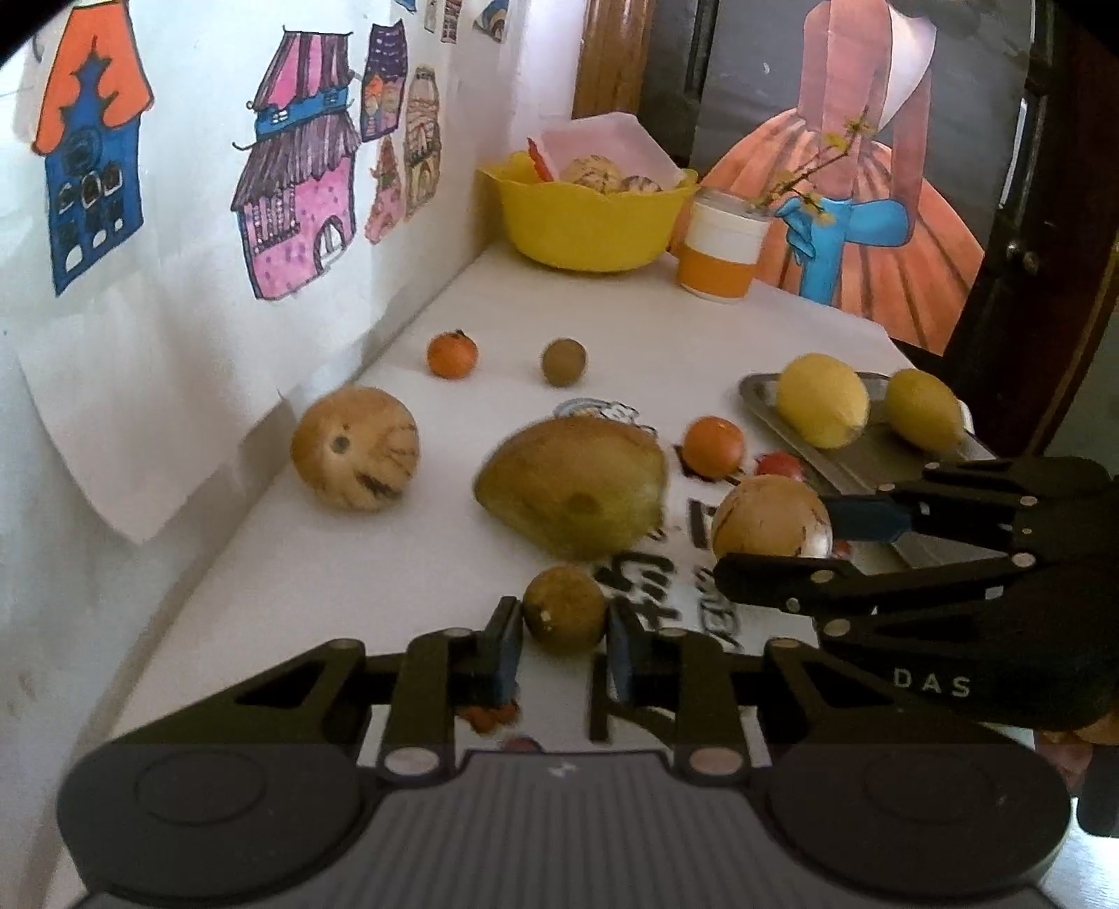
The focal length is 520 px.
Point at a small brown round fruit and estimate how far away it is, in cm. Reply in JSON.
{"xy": [565, 607], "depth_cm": 15.2}
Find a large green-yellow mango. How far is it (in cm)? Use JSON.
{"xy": [574, 487], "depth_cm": 17.0}
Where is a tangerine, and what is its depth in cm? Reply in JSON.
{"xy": [453, 355], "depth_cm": 28.2}
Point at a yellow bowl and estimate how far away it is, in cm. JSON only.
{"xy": [595, 217], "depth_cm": 39.9}
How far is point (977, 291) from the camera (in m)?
0.701
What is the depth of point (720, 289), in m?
0.468
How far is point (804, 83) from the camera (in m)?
0.556
